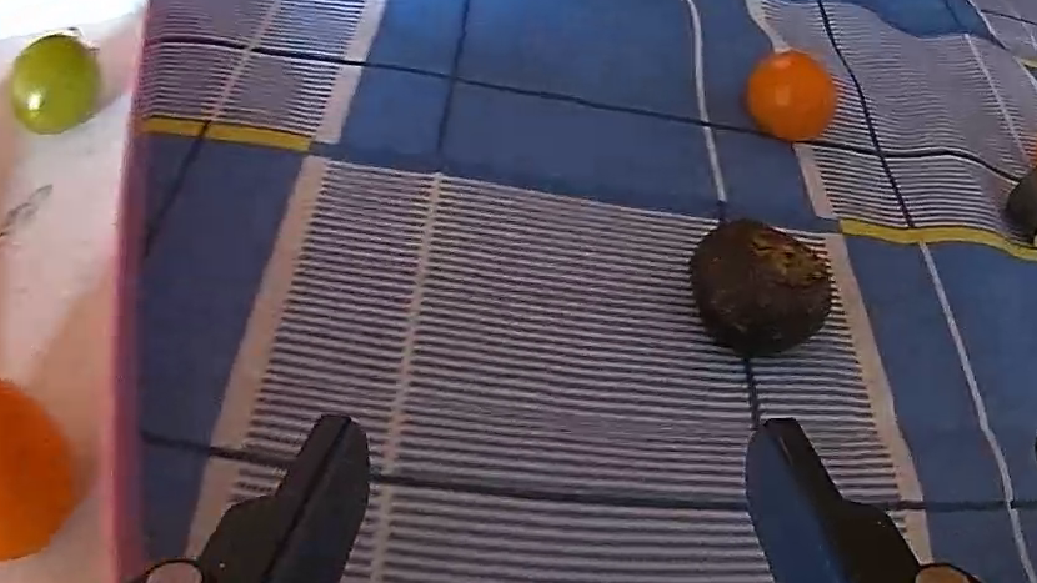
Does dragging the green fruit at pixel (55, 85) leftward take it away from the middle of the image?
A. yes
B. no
A.
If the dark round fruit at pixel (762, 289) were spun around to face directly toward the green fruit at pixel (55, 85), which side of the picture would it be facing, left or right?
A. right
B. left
B.
